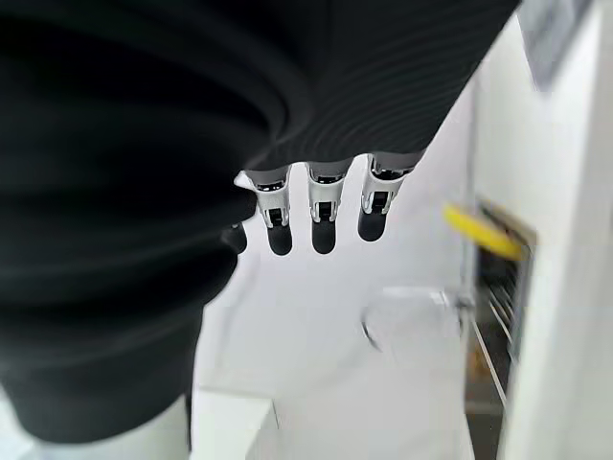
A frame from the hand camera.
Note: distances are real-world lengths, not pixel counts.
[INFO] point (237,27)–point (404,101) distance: 5 centimeters
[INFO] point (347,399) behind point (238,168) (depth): 85 centimeters
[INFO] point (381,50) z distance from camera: 6 centimeters
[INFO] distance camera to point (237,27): 5 centimeters
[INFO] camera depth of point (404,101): 8 centimeters
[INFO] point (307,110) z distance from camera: 7 centimeters
